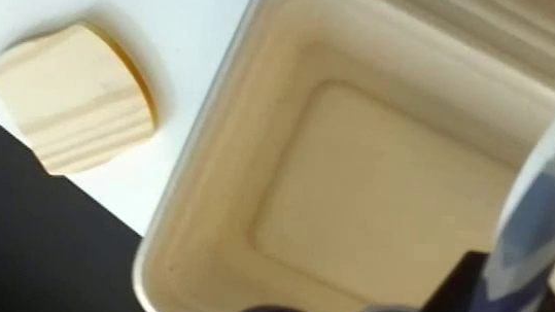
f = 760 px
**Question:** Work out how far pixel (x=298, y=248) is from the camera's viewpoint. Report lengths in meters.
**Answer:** 0.311 meters

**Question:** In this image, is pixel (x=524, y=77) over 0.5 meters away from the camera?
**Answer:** No

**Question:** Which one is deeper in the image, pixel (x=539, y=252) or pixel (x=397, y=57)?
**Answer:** Pixel (x=397, y=57)

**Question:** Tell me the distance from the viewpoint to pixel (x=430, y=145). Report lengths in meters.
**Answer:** 0.308 meters

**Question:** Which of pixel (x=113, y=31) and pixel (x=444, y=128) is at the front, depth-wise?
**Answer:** Pixel (x=444, y=128)

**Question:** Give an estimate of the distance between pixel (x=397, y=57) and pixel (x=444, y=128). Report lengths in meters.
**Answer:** 0.037 meters

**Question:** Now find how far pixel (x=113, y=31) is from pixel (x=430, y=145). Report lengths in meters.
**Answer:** 0.154 meters

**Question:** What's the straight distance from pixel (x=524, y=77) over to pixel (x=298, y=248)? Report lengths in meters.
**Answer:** 0.113 meters

